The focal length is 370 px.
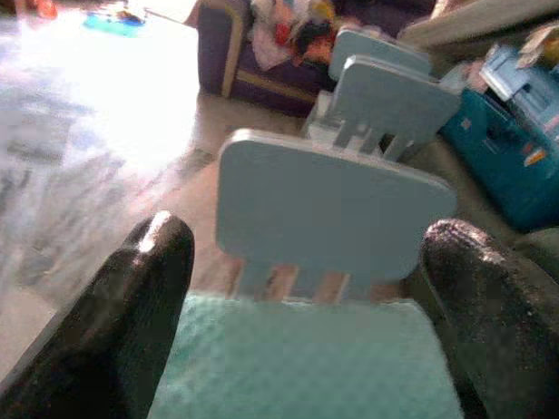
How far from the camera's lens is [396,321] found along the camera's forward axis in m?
0.56

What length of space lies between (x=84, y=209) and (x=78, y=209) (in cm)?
1.8

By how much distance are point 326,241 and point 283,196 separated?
10.9cm

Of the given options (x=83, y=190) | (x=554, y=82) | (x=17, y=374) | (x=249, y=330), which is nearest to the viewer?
(x=17, y=374)

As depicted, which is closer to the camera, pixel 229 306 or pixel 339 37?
pixel 229 306

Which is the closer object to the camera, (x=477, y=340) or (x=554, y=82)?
(x=477, y=340)

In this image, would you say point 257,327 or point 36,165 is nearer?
point 257,327

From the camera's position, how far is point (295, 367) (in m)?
0.46

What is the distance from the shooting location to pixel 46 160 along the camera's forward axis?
1.28 metres

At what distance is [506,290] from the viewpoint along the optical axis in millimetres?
70

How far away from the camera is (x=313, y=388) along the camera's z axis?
17.51 inches

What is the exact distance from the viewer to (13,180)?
117.2 cm

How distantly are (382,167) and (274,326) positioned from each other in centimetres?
27.3

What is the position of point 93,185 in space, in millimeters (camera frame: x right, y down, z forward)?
(-633, -82, 1256)

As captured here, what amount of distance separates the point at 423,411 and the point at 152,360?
0.50 metres

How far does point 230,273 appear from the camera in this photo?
1.14 metres

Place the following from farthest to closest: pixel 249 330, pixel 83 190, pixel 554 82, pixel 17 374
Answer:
1. pixel 83 190
2. pixel 554 82
3. pixel 249 330
4. pixel 17 374

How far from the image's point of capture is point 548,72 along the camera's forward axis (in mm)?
1015

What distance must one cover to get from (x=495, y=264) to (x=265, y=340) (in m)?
0.44

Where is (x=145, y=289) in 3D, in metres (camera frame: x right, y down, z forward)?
(-0.025, 0.015, 0.070)

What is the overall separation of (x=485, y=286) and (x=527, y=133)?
107.7 cm

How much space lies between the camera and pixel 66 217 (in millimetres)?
1121

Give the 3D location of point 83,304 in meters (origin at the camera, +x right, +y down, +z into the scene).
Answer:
(-0.034, 0.017, 0.064)
